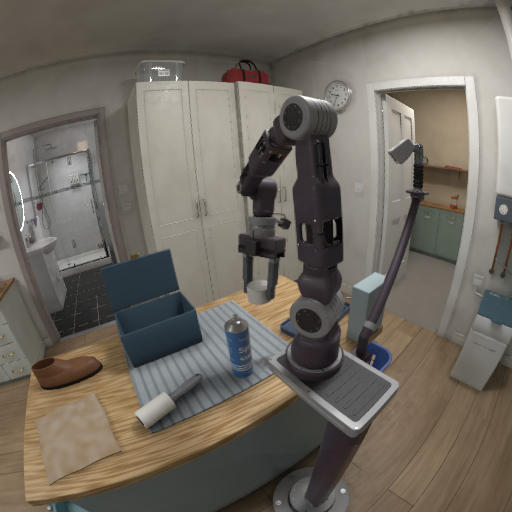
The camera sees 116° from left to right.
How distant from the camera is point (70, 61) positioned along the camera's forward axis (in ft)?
4.37

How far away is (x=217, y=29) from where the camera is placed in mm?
1528

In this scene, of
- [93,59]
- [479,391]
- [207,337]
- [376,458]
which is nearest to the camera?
[207,337]

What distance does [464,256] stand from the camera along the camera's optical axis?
142.5 cm

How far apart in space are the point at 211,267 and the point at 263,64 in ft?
8.03

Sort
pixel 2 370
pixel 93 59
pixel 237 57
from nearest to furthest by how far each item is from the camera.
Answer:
pixel 2 370 → pixel 93 59 → pixel 237 57

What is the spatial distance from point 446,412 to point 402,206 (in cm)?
194.0

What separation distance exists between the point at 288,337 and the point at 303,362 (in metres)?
0.38

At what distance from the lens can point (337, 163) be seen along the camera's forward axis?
2.22 metres

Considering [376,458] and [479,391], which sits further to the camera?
[479,391]

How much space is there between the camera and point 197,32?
1531 millimetres

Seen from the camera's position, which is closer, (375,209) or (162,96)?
(162,96)

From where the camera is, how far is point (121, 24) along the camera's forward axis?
111.4 cm

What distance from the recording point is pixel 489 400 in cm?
98.2

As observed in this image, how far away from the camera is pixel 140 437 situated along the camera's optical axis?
470 mm

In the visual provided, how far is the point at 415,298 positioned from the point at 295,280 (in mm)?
1388

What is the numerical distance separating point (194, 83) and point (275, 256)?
181.5cm

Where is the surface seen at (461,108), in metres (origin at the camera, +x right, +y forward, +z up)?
(2.909, 2.291, 2.088)

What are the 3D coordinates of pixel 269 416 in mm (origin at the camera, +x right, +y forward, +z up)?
(35, 558, -412)

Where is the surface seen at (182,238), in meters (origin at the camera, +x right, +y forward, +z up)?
(-0.593, 1.977, 0.141)

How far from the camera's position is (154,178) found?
1712 millimetres

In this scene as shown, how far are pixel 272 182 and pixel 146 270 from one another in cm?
53.4

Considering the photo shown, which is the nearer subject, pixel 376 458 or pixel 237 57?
pixel 376 458
